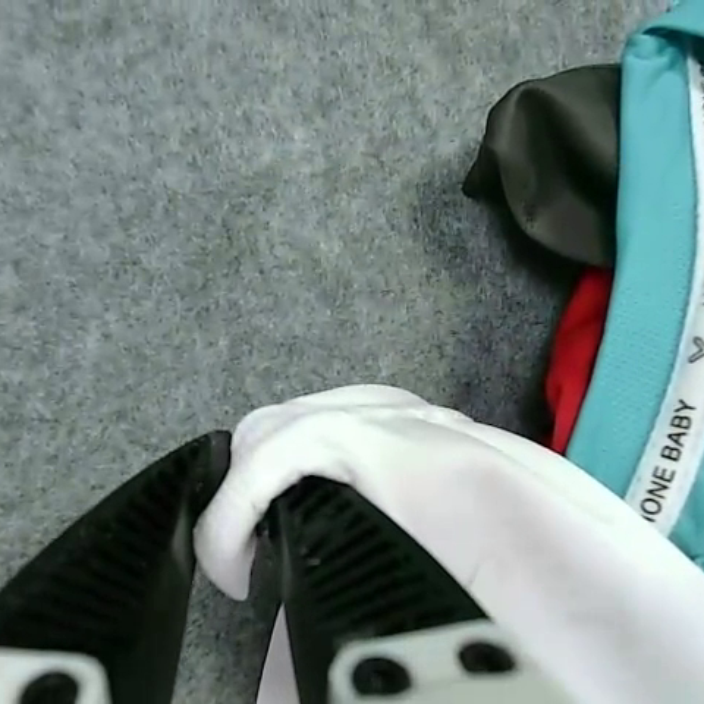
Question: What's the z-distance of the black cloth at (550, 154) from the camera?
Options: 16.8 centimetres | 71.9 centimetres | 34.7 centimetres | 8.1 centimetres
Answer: 16.8 centimetres

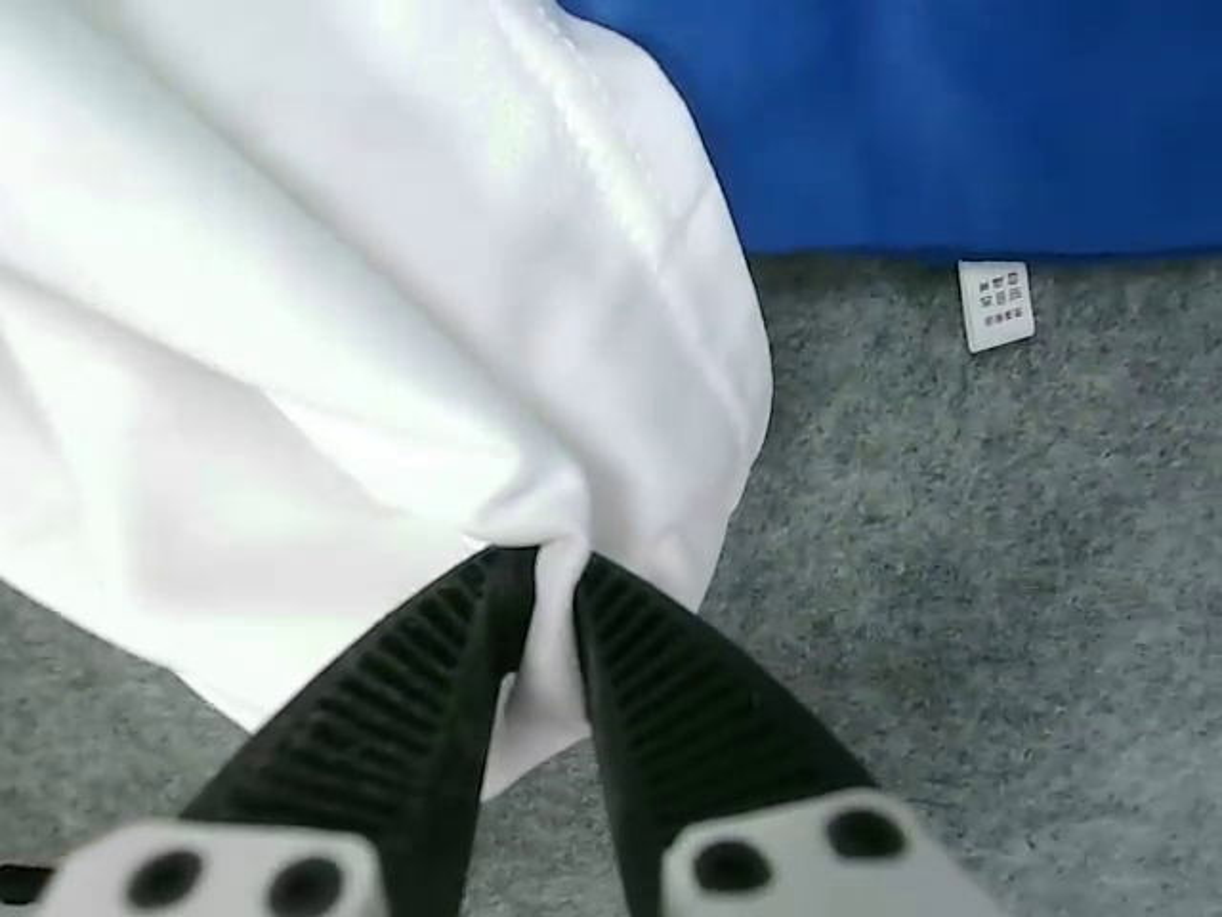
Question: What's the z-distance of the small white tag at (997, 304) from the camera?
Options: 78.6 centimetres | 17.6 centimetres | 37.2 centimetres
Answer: 17.6 centimetres

